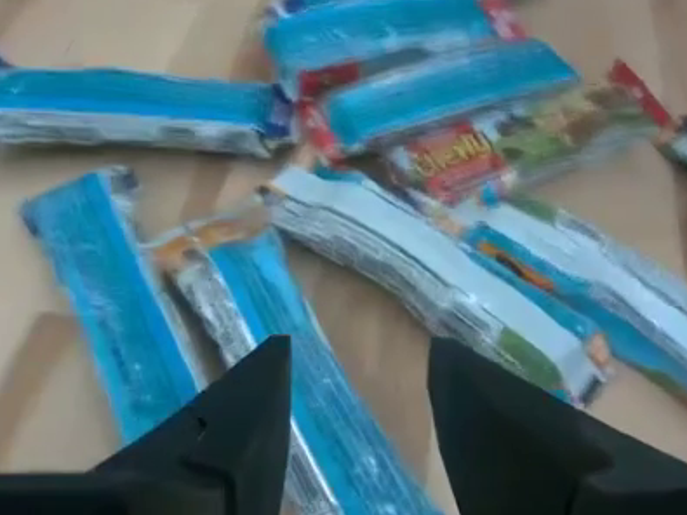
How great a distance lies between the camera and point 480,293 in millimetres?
184

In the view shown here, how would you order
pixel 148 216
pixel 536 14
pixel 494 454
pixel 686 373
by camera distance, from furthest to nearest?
pixel 536 14 → pixel 148 216 → pixel 686 373 → pixel 494 454

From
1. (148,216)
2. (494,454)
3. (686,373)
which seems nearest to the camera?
(494,454)

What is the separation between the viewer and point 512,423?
0.237ft

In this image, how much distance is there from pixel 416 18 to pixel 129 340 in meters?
0.182

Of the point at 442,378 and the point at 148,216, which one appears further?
the point at 148,216

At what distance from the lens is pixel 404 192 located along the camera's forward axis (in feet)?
0.690

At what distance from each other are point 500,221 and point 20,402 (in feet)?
0.551

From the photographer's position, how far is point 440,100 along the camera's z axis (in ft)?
0.744

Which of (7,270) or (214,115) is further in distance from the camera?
(214,115)

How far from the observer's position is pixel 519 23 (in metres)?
0.287

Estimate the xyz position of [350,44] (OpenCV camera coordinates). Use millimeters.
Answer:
(3, -89, 236)

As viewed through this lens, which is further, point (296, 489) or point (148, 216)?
point (148, 216)

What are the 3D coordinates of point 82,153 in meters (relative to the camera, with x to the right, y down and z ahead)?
(-0.103, -0.041, 0.216)

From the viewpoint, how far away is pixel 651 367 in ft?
0.625

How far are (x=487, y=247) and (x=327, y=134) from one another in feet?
0.245

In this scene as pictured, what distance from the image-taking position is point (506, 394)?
0.080 metres

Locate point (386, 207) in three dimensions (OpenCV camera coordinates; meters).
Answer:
(0.015, -0.017, 0.198)

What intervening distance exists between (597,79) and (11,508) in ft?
0.961

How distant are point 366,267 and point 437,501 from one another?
7.6cm

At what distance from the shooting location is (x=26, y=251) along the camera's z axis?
192 mm

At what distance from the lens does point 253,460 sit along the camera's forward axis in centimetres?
6.8

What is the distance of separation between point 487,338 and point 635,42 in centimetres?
19.8
